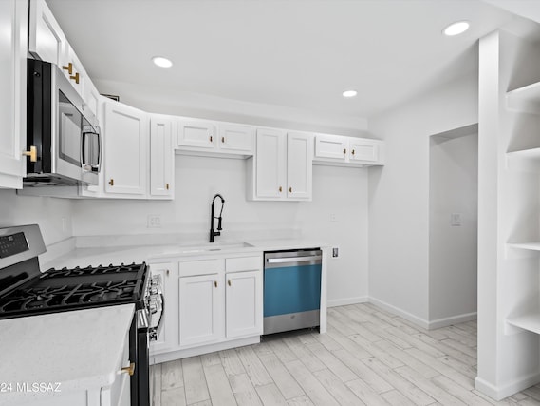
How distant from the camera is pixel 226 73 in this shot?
9.02 feet

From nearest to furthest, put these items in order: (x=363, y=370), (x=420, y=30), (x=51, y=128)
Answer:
(x=51, y=128) < (x=420, y=30) < (x=363, y=370)

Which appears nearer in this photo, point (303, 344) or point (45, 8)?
point (45, 8)

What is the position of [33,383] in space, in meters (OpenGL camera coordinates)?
(-0.54, -0.41, -0.70)

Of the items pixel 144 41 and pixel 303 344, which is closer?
pixel 144 41

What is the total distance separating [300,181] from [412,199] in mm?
1302

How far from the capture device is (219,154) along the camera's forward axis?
3.18 m

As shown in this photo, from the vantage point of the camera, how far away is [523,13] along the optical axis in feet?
4.81

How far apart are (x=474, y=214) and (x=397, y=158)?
44.6 inches

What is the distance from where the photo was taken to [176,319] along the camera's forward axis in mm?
2554

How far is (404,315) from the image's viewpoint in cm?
344

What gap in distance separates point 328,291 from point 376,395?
182 centimetres

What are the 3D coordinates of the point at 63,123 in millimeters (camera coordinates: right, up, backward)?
(-860, 332, -1281)

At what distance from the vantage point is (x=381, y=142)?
375 centimetres

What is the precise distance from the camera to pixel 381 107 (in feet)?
11.8

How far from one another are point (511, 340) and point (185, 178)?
312 centimetres

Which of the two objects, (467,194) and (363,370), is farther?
(467,194)

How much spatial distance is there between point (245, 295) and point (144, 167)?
147cm

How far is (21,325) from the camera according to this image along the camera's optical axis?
1.06 meters

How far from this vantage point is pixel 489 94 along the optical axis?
80.9 inches

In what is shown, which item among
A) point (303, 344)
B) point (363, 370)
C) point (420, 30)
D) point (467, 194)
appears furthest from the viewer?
point (467, 194)

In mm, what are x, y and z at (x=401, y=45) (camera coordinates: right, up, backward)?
(992, 1183, -2203)

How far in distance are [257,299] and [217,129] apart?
1700 mm
